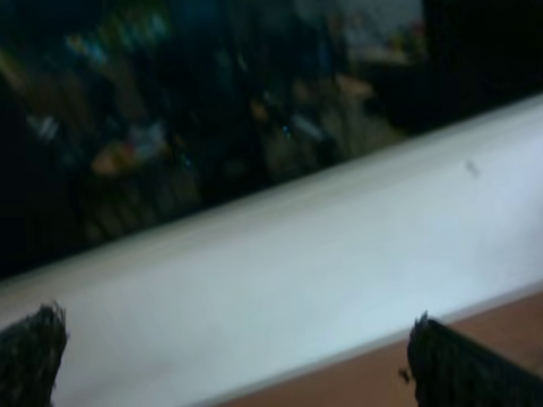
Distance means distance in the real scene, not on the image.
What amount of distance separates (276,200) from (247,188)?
0.060 meters

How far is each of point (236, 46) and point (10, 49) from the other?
1.062ft

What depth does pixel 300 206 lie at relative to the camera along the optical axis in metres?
0.628

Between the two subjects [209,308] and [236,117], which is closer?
[236,117]

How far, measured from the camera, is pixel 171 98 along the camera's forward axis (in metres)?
0.564

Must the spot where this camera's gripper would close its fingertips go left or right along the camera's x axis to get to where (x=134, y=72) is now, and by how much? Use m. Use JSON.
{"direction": "left", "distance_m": 0.199}

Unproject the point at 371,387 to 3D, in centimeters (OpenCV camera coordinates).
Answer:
(18.9, 35.1, 71.2)

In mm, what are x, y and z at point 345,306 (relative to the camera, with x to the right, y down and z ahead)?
(144, 204, 736)

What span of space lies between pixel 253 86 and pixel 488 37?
403 millimetres

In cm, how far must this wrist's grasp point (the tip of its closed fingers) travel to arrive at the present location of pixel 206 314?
61.1

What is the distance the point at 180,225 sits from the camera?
632 millimetres

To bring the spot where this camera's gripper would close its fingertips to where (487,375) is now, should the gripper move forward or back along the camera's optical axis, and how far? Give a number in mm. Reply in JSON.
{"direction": "back", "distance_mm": 23}

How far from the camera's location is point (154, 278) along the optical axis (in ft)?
2.019

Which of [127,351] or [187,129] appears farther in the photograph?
[127,351]

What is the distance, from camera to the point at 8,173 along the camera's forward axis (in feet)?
1.808

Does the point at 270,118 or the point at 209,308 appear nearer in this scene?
the point at 270,118

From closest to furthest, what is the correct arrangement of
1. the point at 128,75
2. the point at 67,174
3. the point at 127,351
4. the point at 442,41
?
the point at 128,75 < the point at 67,174 < the point at 442,41 < the point at 127,351

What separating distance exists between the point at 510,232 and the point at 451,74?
1.108 feet

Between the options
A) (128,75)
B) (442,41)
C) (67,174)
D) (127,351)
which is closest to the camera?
(128,75)

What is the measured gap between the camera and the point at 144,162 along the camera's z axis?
1.947 feet

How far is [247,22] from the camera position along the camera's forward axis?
1.785 feet

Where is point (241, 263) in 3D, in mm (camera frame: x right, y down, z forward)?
(-54, 106, 643)

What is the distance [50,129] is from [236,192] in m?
0.316

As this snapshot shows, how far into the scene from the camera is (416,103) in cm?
65.6

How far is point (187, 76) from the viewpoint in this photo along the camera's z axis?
55.7 cm

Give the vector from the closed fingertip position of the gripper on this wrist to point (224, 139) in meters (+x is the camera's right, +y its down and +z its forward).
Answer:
(-0.071, -0.140, 0.513)

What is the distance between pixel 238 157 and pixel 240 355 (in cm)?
39.5
